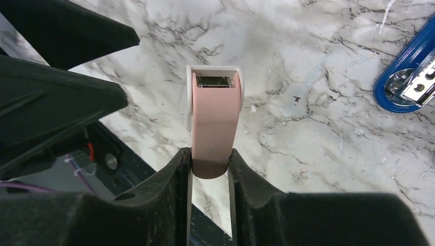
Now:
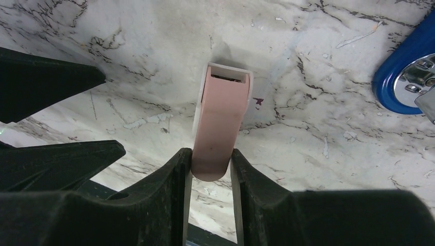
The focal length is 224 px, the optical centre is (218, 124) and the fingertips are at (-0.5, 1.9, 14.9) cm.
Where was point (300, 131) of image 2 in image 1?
[323, 126]
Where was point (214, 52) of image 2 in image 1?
[275, 62]
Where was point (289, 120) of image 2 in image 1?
[316, 116]
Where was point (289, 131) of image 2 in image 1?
[315, 125]
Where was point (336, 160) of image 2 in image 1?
[349, 155]
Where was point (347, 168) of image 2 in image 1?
[358, 164]
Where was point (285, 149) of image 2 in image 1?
[310, 141]
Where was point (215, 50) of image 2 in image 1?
[275, 61]
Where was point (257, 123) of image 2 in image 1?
[293, 117]
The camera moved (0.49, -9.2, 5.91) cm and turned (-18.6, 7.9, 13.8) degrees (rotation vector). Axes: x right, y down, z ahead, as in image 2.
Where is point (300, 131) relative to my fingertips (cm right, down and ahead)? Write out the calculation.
Match in image 1: (323, 126)
Lens distortion: small
With the camera's turn undone = (323, 126) rotated by (18.6, -7.9, -13.8) degrees = (282, 31)
Disparity in y = 31 - 131 = -100 px
Pixels from centre = 31 - 124 = -93 px
Depth = (focal length * move down - pixels from centre * move ahead) / disparity = (224 * (-9.2) - (-93) * 5.91) / (-100) = (-2060.8 - (-549.63)) / (-100) = -1511.17 / (-100) = 15.1 cm
Right of the camera = (x - centre x) * depth / focal length = (300 - 218) * 15.1 / 224 = 5.5 cm
Down from the camera = (y - centre y) * depth / focal length = (131 - 124) * 15.1 / 224 = 0.5 cm
From the fingertips = (right, down, depth) - fingertips = (5.5, 0.5, 15.1) - (-0.5, 1.9, 14.9) = (6.0, -1.4, 0.2) cm
Between the fingers? no
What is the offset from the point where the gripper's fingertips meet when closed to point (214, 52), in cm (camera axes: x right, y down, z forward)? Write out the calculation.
Match in image 1: (275, 62)
Lens distortion: small
With the camera's turn undone = (275, 62) rotated by (18.6, -7.9, -13.8) degrees = (222, -35)
Disparity in y = -35 - 52 = -87 px
Pixels from centre = -35 - 124 = -159 px
Depth = (focal length * move down - pixels from centre * move ahead) / disparity = (224 * (-9.2) - (-159) * 5.91) / (-87) = (-2060.8 - (-939.69)) / (-87) = -1121.11 / (-87) = 12.9 cm
Right of the camera = (x - centre x) * depth / focal length = (214 - 218) * 12.9 / 224 = -0.2 cm
Down from the camera = (y - centre y) * depth / focal length = (52 - 124) * 12.9 / 224 = -4.1 cm
From the fingertips = (right, down, depth) - fingertips = (-0.2, -4.1, 12.9) - (-0.5, 1.9, 14.9) = (0.3, -6.0, -2.0) cm
Between the fingers? no
